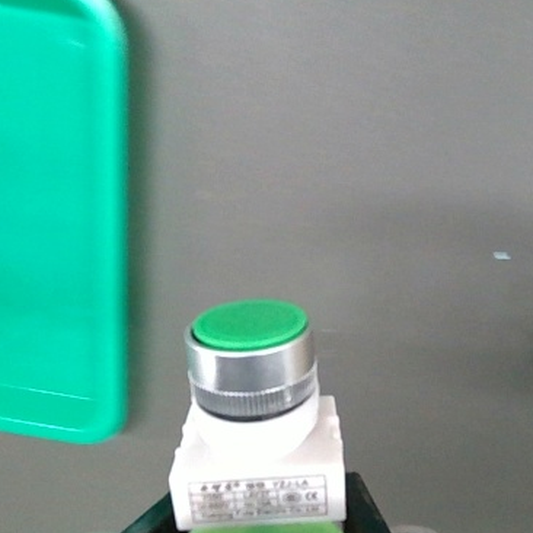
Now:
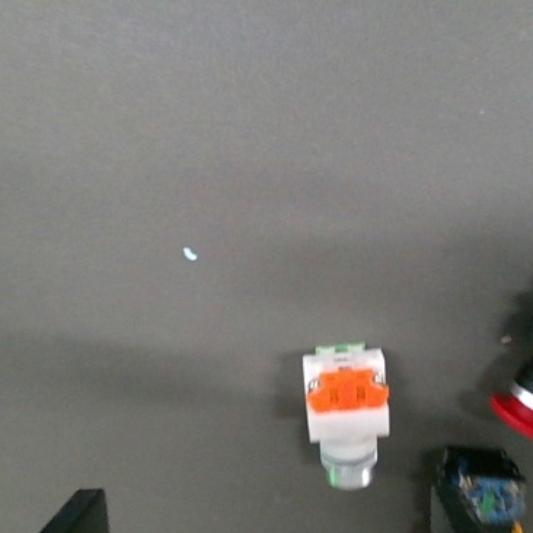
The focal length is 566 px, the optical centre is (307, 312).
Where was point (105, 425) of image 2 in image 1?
[427, 370]
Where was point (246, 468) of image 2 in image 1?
[518, 398]
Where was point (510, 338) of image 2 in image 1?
out of view
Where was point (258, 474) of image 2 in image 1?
[526, 402]
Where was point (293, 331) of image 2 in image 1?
out of view
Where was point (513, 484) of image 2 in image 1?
out of view
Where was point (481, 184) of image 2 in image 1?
out of view
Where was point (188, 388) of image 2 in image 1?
[486, 344]
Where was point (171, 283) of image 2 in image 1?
[484, 276]
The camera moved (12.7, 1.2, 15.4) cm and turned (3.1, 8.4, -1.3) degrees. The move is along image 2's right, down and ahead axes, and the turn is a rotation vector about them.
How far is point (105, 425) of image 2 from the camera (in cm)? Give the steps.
Same point in image 1: (427, 370)
Lens distortion: small
Corrected for the turn = (427, 370) rotated by (-3.1, -8.4, 1.3) degrees = (341, 401)
Parallax in x = 341 − 105 = 236 px
Pixels from centre = 341 − 307 = 34 px
Depth = (focal length × move right − pixels from centre × move ahead) / parallax = (566 × 12.7 − 34 × 15.4) / 236 = (7188.2 − 523.6) / 236 = 6664.6 / 236 = 28.2 cm
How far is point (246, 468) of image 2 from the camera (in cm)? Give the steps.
Same point in image 1: (518, 398)
Lens distortion: small
Corrected for the turn = (518, 398) rotated by (-3.1, -8.4, 1.3) degrees = (427, 429)
Parallax in x = 427 − 246 = 181 px
Pixels from centre = 427 − 307 = 120 px
Depth = (focal length × move right − pixels from centre × move ahead) / parallax = (566 × 12.7 − 120 × 15.4) / 181 = (7188.2 − 1848) / 181 = 5340.2 / 181 = 29.5 cm
